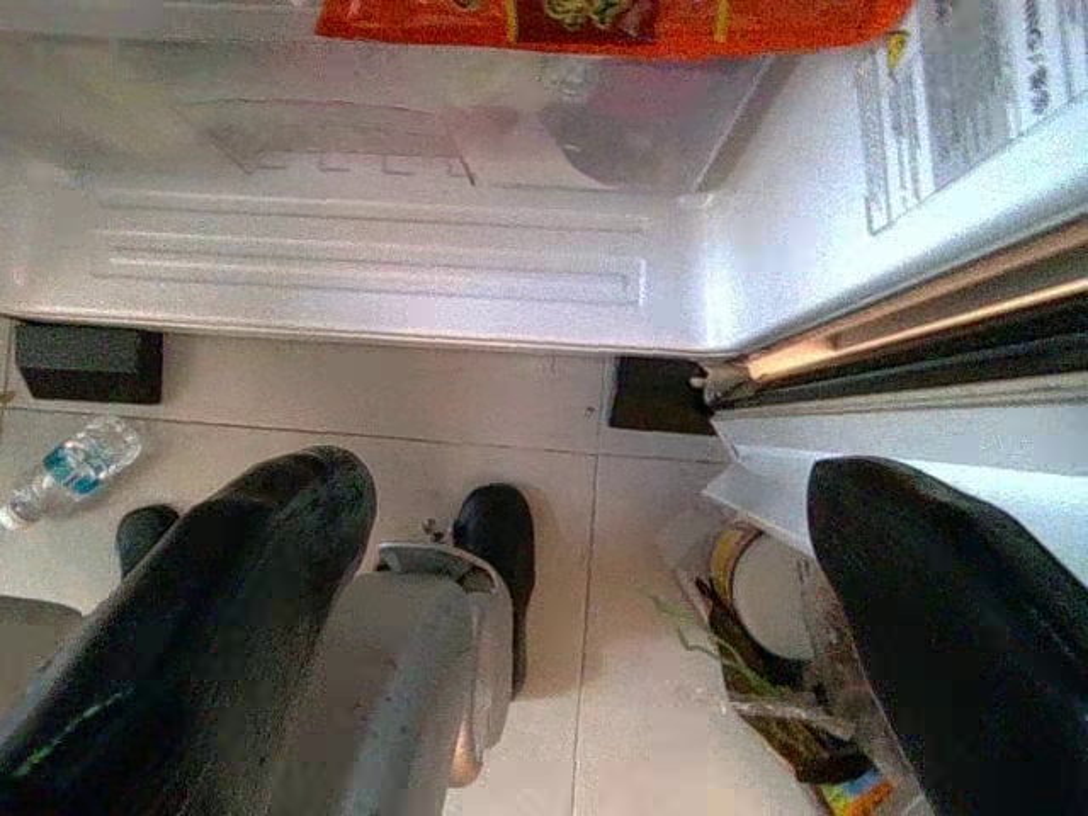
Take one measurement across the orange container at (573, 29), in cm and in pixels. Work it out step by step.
Physical size ≈ 20.5 cm
Edges: (318, 29), (886, 29)
Apparent size = 886 − 318 = 568 px
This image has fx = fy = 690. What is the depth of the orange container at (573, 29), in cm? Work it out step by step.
Depth = focal length × physical size / apparent size = 690 × 20.5 / 568 = 24.9 cm
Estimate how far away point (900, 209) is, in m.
0.258
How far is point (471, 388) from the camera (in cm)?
66.4
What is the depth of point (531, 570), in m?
0.647
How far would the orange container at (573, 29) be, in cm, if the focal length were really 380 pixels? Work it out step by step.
Depth = focal length × physical size / apparent size = 380 × 20.5 / 568 = 13.7 cm
